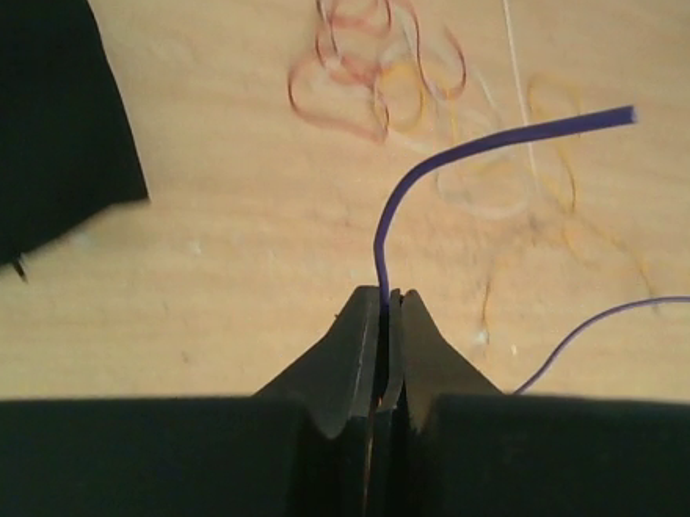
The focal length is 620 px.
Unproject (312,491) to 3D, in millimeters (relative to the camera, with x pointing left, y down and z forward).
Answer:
(2, 18, 48)

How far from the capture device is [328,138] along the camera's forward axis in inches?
18.82

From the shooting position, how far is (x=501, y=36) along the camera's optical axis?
1.966ft

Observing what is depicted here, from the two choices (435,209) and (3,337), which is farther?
(435,209)

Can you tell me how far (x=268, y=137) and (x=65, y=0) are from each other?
155mm

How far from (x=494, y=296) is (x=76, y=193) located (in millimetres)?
324

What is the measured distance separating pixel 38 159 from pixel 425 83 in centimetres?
32.2

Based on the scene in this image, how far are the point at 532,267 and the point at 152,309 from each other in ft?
1.055

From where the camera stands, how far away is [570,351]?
1.737 feet

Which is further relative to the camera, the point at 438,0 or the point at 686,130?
the point at 686,130

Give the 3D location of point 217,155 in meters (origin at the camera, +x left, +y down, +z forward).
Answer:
(0.089, -0.072, 0.434)

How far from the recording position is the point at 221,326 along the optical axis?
0.404 m

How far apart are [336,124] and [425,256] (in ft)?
0.415

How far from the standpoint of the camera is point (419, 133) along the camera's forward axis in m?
0.520

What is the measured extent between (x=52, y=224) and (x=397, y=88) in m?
0.296

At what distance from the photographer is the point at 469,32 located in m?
0.580

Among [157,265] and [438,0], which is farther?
[438,0]

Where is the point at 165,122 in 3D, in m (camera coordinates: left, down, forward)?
(0.122, -0.093, 0.424)

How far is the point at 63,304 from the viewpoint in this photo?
0.368 metres

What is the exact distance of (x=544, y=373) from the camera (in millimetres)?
511

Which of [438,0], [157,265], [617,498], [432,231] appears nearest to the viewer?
[617,498]

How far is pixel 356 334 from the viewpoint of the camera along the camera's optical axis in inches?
4.25

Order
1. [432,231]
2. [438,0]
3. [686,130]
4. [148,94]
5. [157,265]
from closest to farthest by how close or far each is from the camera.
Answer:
[157,265], [148,94], [432,231], [438,0], [686,130]
